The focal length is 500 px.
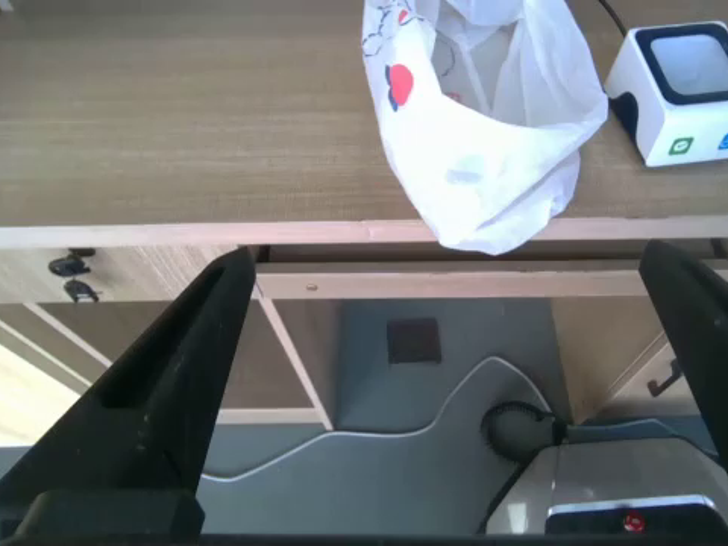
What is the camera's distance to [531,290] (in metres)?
0.524

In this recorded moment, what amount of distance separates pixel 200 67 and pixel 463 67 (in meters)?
0.275

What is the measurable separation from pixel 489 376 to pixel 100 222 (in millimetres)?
835

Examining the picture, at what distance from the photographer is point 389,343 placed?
1108 mm

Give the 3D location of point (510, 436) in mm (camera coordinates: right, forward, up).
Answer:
(295, 975, -329)

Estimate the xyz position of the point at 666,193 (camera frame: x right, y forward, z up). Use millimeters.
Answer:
(257, 406, 68)

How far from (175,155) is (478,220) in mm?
285

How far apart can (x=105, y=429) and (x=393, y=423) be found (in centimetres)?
98.2

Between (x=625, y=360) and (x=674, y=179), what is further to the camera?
(x=625, y=360)

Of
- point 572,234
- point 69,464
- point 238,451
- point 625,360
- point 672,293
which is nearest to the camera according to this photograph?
point 69,464

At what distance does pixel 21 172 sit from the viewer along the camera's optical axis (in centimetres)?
46.3

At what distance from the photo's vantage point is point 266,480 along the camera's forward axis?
38.38 inches

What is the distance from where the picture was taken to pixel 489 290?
0.527 meters

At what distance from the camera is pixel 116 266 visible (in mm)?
495

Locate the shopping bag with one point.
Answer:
[481,116]

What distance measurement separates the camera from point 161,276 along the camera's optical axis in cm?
51.3

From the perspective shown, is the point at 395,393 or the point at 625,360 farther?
the point at 395,393

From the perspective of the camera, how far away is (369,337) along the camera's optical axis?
111.9 centimetres
